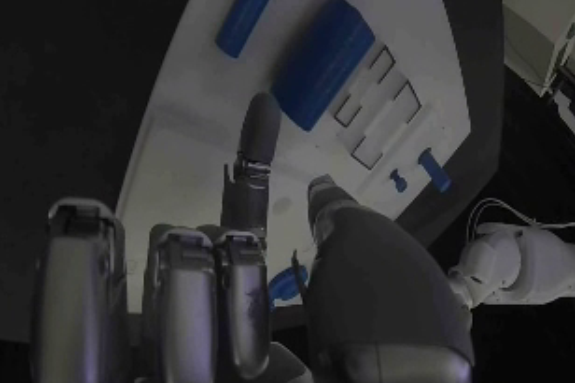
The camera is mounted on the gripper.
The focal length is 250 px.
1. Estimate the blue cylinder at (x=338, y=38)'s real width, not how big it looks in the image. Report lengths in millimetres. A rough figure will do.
31 mm.
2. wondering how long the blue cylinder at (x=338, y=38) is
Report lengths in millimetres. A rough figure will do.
59 mm.
